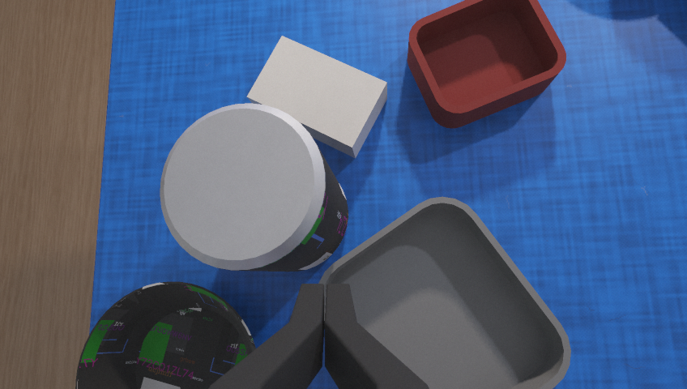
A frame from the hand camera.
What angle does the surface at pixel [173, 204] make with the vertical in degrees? 90
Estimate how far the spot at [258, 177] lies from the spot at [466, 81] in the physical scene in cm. 17.4
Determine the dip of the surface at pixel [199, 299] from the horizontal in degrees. 63
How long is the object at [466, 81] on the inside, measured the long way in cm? 7.4
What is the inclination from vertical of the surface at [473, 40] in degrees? 90
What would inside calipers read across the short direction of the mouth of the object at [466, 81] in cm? 5.9
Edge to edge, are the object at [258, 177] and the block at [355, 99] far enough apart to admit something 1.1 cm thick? yes
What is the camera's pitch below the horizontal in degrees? 78
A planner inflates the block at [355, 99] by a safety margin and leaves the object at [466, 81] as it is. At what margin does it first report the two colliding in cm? 2.3
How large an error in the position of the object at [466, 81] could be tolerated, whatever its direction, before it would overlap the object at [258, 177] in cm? 7.8
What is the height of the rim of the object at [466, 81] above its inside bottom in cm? 2.3
